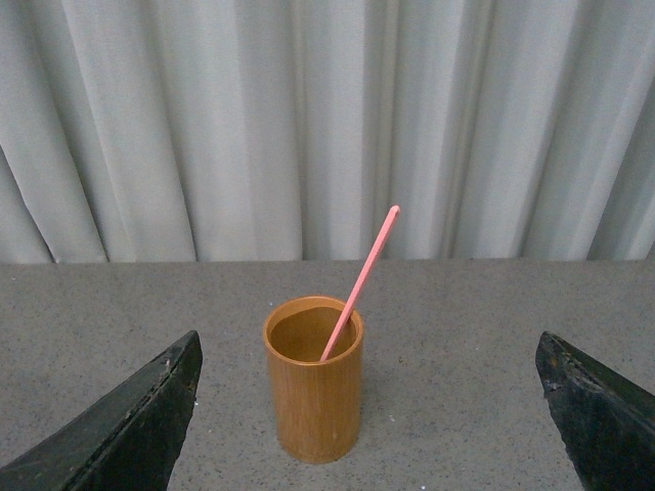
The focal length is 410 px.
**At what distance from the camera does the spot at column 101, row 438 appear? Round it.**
7 centimeters.

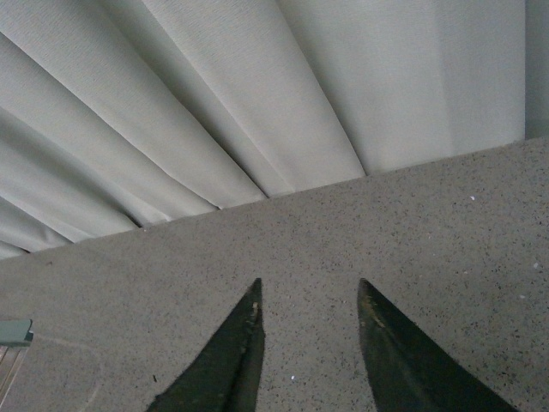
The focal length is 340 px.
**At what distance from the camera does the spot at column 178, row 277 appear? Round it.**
48 centimeters.

